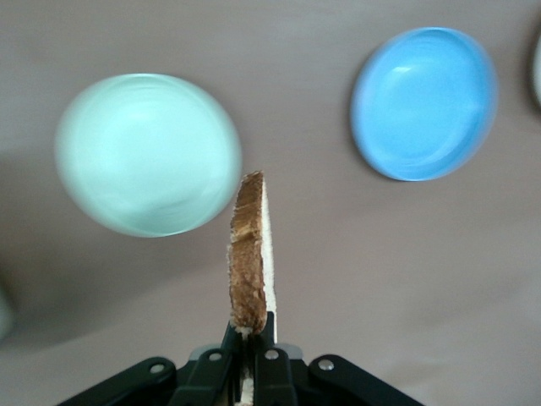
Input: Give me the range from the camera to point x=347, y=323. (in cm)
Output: 55.6
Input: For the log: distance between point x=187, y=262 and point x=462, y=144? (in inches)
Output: 17.1
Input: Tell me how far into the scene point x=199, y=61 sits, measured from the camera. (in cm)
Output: 39.8
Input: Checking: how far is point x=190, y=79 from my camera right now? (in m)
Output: 0.402
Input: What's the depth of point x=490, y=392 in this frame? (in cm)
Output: 66.7
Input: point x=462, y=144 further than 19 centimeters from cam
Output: yes
